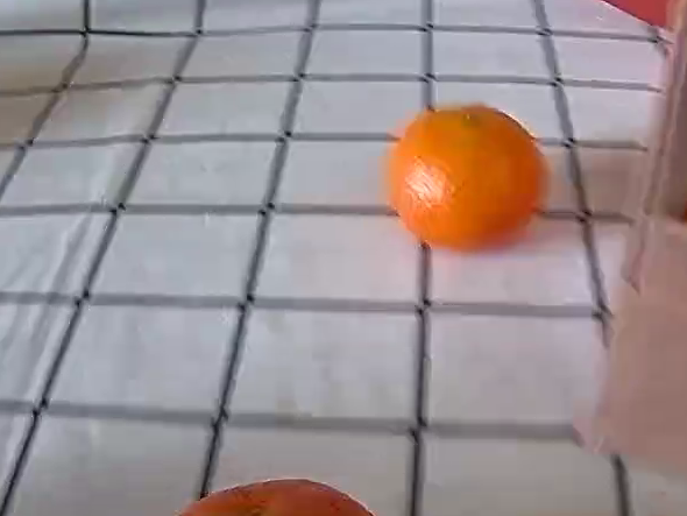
Question: Would turning the camera left swing it toward or away from the cloth at (139, 84)? Return JSON.
Answer: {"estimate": "toward"}

Question: If a hook dragged the small tangerine at (467, 176) horizontally until it lined up with the picture's centre, would it move right or left? Return JSON.
Answer: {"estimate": "left"}

Question: A puck slides from the small tangerine at (467, 176) horizontally toward the right border of the image. Will it go over the image's central vertical line? Return JSON.
Answer: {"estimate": "no"}

